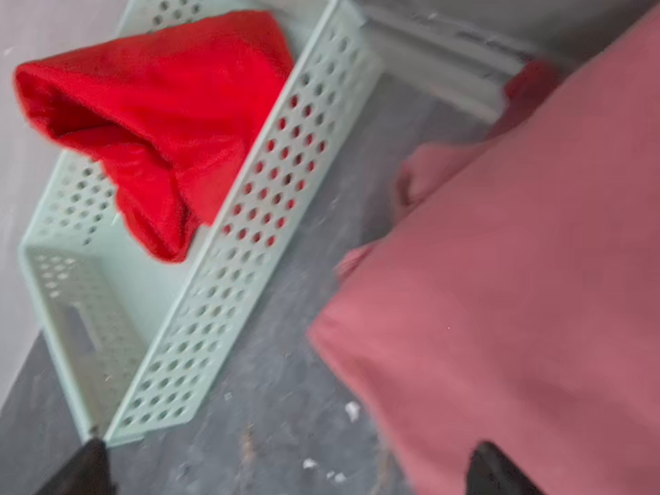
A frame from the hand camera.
Measured only along the gripper's pointing direction, how far away from the fingertips is the pale green basket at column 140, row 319? Measure in centimeters. Reply in plain English. 29.4 centimetres forward.
What's the lateral misalignment of the pale green basket relative to the jaws? Measure in centimeters. Reply in plain English. Approximately 14.6 centimetres left.
